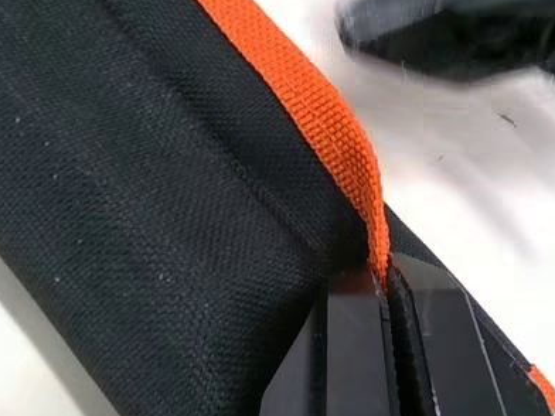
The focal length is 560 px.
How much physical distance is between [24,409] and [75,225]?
0.032 metres

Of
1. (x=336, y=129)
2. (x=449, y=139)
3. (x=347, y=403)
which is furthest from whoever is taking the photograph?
(x=449, y=139)

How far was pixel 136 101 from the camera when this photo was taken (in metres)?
0.106

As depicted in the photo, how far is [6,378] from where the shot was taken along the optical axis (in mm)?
96

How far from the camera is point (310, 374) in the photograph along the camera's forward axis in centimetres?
6.5

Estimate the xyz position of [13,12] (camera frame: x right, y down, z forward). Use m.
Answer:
(-0.049, -0.037, 0.110)

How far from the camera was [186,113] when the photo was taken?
10.8cm

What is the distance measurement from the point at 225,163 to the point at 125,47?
0.031m

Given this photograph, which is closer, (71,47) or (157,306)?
(157,306)

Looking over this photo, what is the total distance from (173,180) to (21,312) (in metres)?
0.034

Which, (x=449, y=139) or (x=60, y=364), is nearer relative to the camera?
(x=60, y=364)

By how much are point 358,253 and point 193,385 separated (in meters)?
0.036

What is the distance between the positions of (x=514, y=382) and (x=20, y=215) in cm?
7.8

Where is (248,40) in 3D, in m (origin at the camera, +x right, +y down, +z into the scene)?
(-0.006, -0.033, 0.113)

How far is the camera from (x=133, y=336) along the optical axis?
0.085m

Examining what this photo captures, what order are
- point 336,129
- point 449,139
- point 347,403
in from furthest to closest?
1. point 449,139
2. point 336,129
3. point 347,403

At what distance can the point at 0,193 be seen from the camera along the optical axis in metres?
0.096

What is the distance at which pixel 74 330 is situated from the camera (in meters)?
0.090

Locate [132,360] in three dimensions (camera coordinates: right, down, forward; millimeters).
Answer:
(-21, 23, 84)

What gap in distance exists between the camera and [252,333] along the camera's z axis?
0.087 m

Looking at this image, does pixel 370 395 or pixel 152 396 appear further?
pixel 152 396

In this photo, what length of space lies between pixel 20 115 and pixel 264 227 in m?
0.046

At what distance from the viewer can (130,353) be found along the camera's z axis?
0.278 ft
